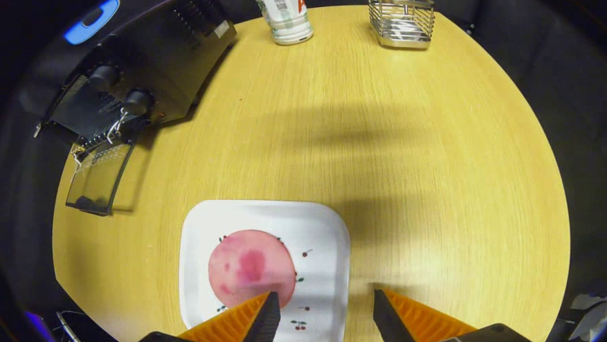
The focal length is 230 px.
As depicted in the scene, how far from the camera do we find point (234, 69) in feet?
1.04

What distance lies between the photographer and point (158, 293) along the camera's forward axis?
19.7 centimetres

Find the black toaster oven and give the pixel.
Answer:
(153, 62)

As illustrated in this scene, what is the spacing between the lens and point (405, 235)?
153 mm

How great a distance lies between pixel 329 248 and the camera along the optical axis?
0.543 ft

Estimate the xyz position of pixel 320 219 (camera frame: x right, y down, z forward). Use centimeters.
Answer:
(1.4, 4.4, 17.7)

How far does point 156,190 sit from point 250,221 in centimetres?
16.5

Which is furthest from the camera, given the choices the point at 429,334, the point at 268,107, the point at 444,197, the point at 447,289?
the point at 268,107

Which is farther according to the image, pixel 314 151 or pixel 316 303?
pixel 314 151

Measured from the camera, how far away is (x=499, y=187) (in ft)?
0.47

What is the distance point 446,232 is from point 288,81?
0.25 meters

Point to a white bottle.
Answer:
(282,1)

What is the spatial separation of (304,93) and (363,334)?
27.6 centimetres

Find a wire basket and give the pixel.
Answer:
[400,17]

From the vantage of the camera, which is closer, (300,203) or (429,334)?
(429,334)

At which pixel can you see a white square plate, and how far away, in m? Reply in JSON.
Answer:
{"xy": [320, 236], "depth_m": 0.172}

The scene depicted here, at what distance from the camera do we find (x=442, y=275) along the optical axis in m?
0.13

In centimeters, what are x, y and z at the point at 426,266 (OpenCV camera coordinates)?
(9.2, 8.0, 13.8)

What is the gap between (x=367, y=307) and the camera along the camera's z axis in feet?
0.45

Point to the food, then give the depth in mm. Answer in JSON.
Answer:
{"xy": [250, 267], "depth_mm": 173}

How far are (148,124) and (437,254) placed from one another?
38.8cm

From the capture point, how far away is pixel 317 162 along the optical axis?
20.2 cm
